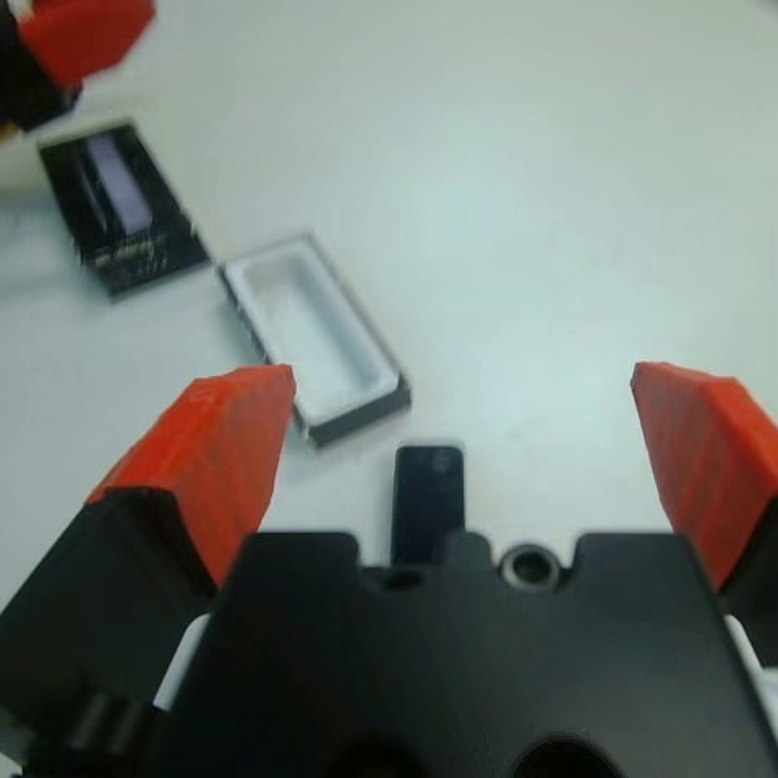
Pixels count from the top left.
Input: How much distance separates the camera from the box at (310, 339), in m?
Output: I'd estimate 0.232 metres.
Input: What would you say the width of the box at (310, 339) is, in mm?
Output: About 46 millimetres.
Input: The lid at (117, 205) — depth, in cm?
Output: Roughly 23.7 centimetres.
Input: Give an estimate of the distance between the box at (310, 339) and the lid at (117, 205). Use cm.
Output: I get 11.9 centimetres.
